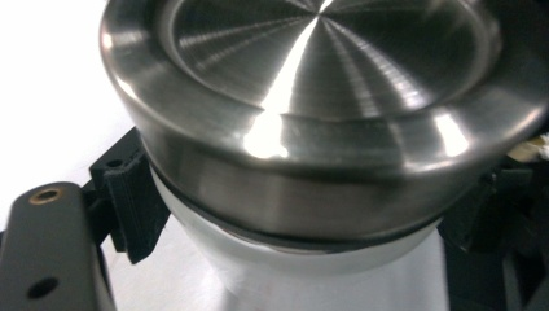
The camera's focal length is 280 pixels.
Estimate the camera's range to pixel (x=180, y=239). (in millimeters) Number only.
180
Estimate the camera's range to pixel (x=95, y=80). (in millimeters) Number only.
247
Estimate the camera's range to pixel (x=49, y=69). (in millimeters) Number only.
250
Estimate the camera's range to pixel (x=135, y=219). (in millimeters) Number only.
74
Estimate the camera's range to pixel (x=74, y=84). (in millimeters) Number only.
243
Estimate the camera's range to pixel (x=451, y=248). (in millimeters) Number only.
193
